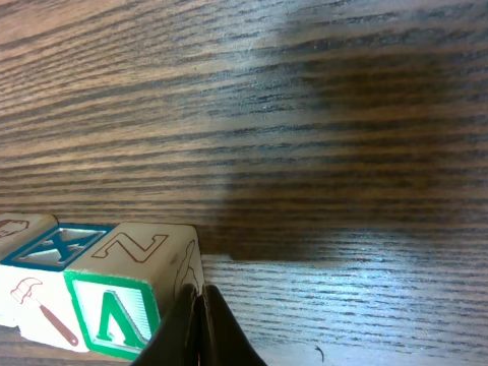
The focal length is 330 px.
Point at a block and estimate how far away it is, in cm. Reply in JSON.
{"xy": [126, 278], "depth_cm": 8.6}
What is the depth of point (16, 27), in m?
0.107
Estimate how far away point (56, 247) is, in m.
0.111
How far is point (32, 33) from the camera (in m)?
0.106
